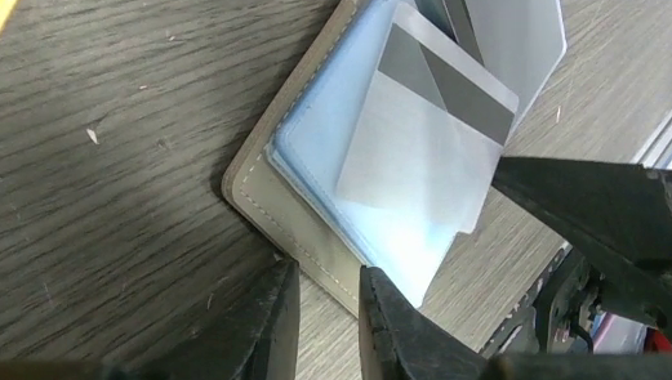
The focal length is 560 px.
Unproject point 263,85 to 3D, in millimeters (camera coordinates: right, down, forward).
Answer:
(-17, -24, 131)

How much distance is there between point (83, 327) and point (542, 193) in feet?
0.509

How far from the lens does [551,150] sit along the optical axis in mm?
296

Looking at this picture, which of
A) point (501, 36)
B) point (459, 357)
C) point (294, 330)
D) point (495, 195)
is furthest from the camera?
point (495, 195)

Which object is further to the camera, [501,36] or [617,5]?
[617,5]

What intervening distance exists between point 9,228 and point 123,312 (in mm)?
30

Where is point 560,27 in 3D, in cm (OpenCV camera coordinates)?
(8.9, -6.4, 22.1)

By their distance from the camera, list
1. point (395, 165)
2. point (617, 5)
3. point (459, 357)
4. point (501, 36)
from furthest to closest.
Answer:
point (617, 5)
point (501, 36)
point (395, 165)
point (459, 357)

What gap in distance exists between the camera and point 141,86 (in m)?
0.107

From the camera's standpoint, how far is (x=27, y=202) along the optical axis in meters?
0.095

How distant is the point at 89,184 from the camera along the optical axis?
0.103 metres

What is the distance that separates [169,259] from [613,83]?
33.4 cm

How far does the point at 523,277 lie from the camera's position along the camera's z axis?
306mm

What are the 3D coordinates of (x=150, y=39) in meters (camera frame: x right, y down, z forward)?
(-0.035, -0.029, 0.107)

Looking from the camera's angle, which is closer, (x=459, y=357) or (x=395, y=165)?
(x=459, y=357)

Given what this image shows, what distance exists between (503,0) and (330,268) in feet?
0.339

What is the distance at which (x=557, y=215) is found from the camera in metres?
0.191

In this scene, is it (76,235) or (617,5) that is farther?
(617,5)

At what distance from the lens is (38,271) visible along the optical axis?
0.324ft

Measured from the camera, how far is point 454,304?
0.242 m

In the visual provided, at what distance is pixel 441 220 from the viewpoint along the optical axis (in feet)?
0.616

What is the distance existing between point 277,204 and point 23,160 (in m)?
0.059

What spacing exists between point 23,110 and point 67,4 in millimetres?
19
